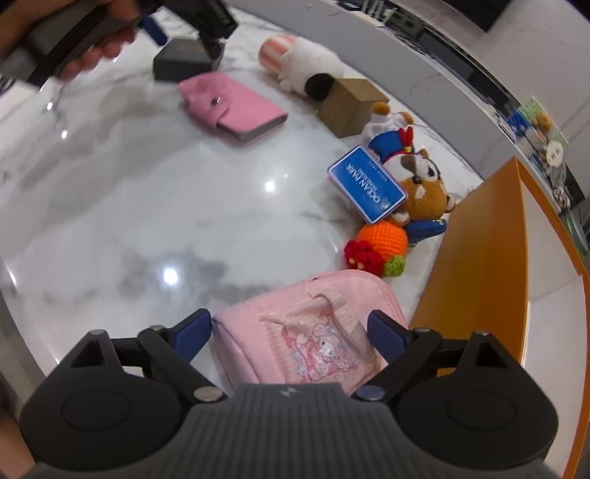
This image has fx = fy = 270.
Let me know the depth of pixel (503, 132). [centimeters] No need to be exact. 105 centimeters
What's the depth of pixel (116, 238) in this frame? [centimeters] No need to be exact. 17 centimeters
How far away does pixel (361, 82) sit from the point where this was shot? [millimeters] 267 millimeters
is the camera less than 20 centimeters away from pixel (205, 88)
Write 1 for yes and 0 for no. 0
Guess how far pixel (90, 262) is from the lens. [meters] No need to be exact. 0.15 meters
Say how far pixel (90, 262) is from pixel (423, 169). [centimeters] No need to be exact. 26 centimeters
